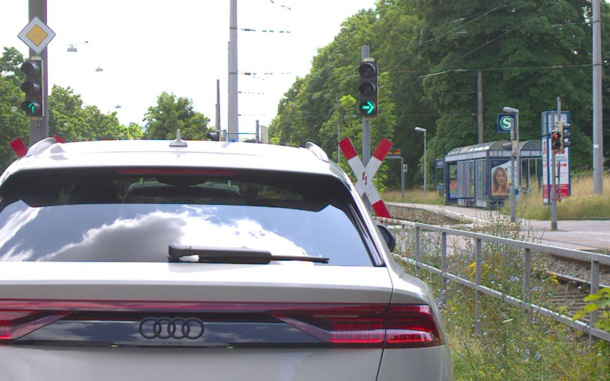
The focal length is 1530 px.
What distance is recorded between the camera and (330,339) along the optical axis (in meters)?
4.80

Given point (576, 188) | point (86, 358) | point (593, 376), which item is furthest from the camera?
point (576, 188)

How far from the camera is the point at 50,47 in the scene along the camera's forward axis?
22091mm

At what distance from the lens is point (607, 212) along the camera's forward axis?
5170 cm

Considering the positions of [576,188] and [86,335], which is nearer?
[86,335]

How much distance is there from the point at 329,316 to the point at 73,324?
797mm

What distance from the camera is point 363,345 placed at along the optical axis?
190 inches

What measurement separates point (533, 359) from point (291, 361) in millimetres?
3632

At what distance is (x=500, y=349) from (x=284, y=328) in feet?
16.5

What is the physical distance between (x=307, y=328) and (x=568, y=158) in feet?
167

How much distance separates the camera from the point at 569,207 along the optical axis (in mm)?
53120

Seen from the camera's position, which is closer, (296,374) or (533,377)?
(296,374)

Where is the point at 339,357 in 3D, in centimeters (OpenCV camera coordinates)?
(11, 51, 475)

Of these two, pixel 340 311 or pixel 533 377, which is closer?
pixel 340 311

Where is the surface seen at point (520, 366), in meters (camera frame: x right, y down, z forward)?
(1.35, 1.09, 9.61)

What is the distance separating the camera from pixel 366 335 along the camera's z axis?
4.88 m

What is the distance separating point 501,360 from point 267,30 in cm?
4862

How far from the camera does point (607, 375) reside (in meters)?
8.64

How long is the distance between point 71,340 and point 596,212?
48.5 meters

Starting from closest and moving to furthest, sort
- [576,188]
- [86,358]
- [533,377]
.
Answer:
[86,358] < [533,377] < [576,188]

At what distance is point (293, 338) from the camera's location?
4.74 meters

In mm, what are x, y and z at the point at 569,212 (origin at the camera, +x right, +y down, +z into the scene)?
(9129, 750, 53187)

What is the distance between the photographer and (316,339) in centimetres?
474
